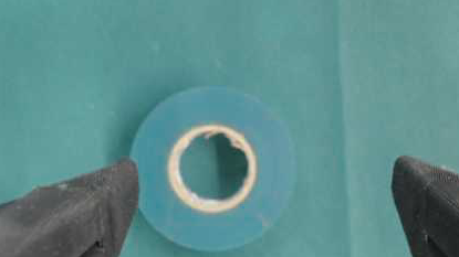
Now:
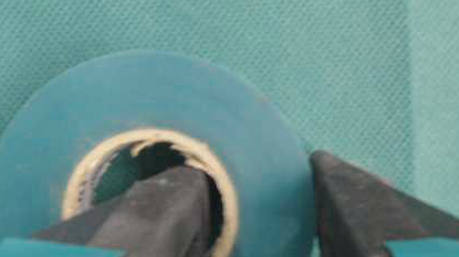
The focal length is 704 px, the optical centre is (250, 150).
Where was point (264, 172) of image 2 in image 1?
[268, 150]
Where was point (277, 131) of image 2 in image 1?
[274, 130]
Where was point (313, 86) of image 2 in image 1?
[293, 110]
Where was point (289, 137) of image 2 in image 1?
[280, 133]
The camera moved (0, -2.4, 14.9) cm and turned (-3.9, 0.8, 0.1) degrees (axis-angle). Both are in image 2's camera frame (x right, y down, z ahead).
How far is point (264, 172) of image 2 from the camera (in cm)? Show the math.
In image 1: (268, 150)
Lens distortion: small
With the camera's turn undone = (268, 150) rotated by (3.9, -0.8, -0.1) degrees = (258, 102)
Disparity in y = 102 - 172 = -70 px
Pixels from centre = 102 - 150 = -48 px
Depth = (focal length * move down - pixels from centre * move ahead) / disparity = (704 * (-2.4) - (-48) * 14.9) / (-70) = (-1689.6 - (-715.2)) / (-70) = -974.4 / (-70) = 13.9 cm
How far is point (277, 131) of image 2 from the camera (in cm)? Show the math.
In image 1: (274, 130)
Lens distortion: small
With the camera's turn undone = (274, 130) rotated by (3.9, -0.8, -0.1) degrees = (264, 82)
Disparity in y = 82 - 131 = -49 px
Pixels from centre = 82 - 150 = -68 px
Depth = (focal length * move down - pixels from centre * move ahead) / disparity = (704 * (-2.4) - (-68) * 14.9) / (-49) = (-1689.6 - (-1013.2)) / (-49) = -676.4 / (-49) = 13.8 cm
